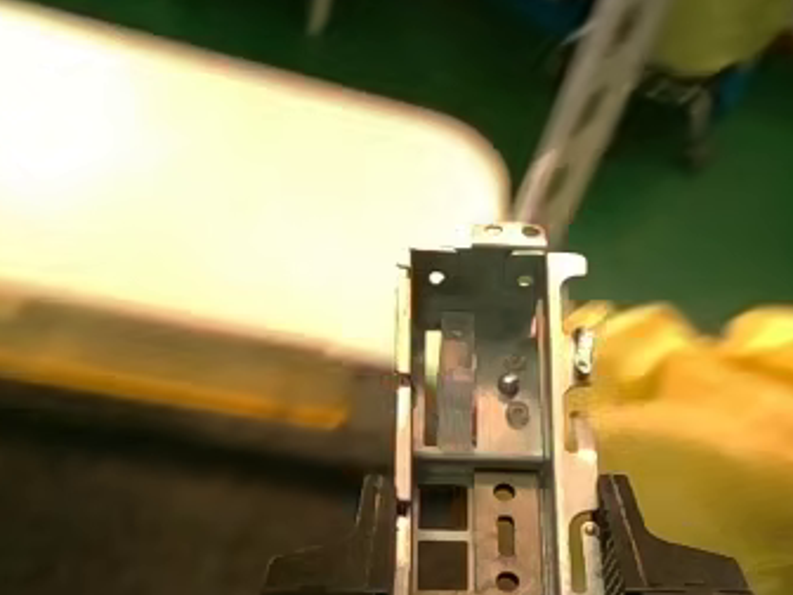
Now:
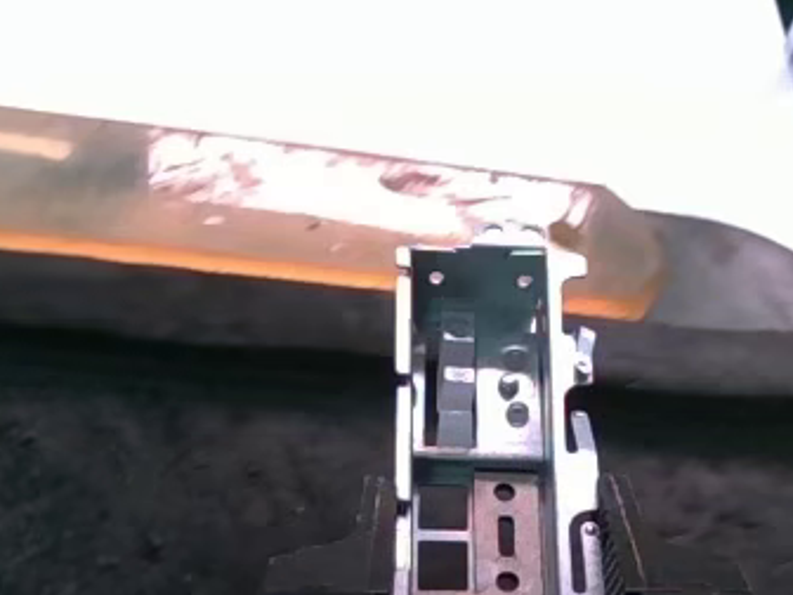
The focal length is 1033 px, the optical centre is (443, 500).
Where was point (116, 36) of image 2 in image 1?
[47, 224]
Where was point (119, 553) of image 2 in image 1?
[19, 524]
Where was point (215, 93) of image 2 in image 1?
[105, 263]
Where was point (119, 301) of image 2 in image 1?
[31, 393]
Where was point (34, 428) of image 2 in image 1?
out of view
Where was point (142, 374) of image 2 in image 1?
[40, 432]
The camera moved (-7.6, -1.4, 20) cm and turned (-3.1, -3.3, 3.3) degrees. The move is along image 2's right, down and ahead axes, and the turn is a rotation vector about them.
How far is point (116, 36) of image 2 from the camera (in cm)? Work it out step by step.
Match in image 1: (47, 224)
Lens distortion: small
With the camera's turn undone = (47, 224) rotated by (3.1, 3.3, -3.3) degrees = (92, 191)
Shift in y = 191 − 36 = 155 px
Pixels from centre = 191 − 500 = -309 px
Depth = (focal length × move down − pixels from centre × move ahead) ÷ shift = (1033 × (-1.4) − (-309) × 20) ÷ 155 = (-1446.2 − (-6180)) ÷ 155 = 4733.8 ÷ 155 = 30.5 cm
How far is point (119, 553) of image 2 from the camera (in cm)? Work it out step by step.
Match in image 1: (19, 524)
Lens distortion: small
With the camera's turn undone = (19, 524) rotated by (3.1, 3.3, -3.3) degrees = (88, 490)
Shift in y = 490 − 553 = -63 px
Pixels from centre = 490 − 500 = -10 px
Depth = (focal length × move down − pixels from centre × move ahead) ÷ shift = (1033 × (-1.4) − (-10) × 20) ÷ (-63) = (-1446.2 − (-200)) ÷ (-63) = -1246.2 ÷ (-63) = 19.8 cm
